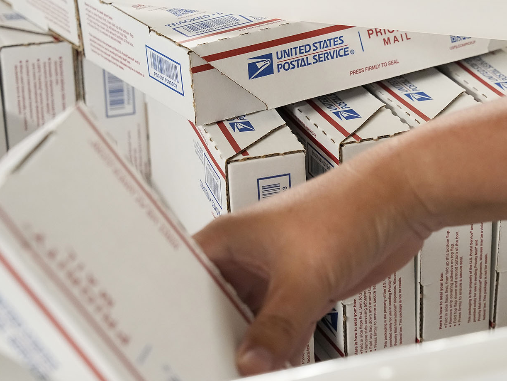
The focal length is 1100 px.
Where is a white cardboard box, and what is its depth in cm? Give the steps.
Position in the image: (248, 56)
Edge pixels: (86, 50), (505, 44)
Span in the image = sqrt((505 - 86)^2 + (50 - 44)^2) = 419 px
Actual span ≈ 22.5 cm
Distance = focal length * actual span / span in the image = 1100 * 22.5 / 419 = 59.1 cm
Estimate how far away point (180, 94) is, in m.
0.574
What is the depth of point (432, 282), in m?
0.606
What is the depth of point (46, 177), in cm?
35.4
